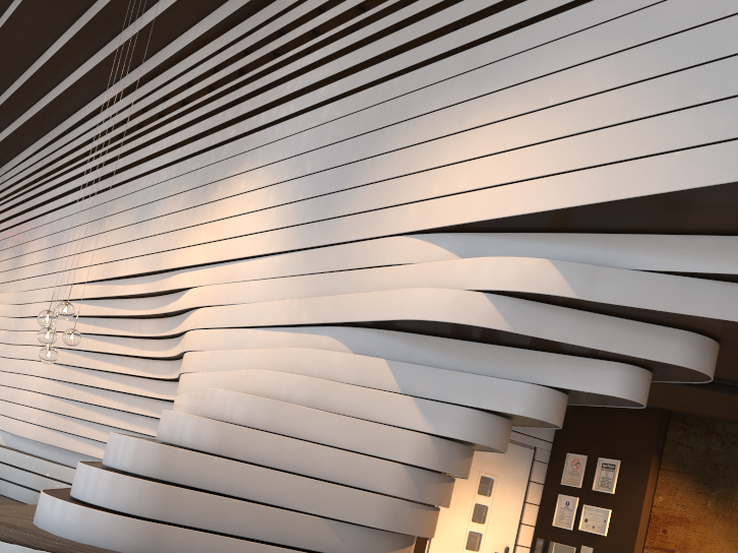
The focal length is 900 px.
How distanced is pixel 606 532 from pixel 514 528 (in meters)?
0.77

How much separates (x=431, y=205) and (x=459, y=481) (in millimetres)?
2805

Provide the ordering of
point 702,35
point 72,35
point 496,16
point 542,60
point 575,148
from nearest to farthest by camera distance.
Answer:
point 702,35, point 575,148, point 542,60, point 496,16, point 72,35

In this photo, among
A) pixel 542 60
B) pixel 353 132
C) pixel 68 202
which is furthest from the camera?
pixel 68 202

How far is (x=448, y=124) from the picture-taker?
5092mm

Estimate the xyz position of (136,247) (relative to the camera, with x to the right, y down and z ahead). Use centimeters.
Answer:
(-222, -28, 853)

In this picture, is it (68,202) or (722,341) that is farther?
(68,202)

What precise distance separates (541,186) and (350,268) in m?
1.48

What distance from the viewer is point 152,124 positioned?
927 cm

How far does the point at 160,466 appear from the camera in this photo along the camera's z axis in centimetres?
424

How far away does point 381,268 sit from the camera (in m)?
5.18

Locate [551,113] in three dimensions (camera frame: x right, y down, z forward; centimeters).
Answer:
(86, -76, 446)

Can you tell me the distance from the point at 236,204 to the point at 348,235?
1.72 meters

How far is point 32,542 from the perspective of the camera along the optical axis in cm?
359

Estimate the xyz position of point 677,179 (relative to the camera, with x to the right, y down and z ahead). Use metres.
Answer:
(1.22, -0.38, 3.73)

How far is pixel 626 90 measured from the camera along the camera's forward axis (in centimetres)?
411

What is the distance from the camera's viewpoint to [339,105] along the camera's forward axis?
6.17 m

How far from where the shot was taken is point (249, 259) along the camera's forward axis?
6.59 meters

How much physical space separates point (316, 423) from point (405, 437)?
470 mm

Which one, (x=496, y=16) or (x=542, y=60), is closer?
(x=542, y=60)

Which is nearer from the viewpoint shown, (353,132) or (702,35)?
(702,35)

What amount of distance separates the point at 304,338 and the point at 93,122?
7070mm

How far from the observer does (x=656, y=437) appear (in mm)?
6797
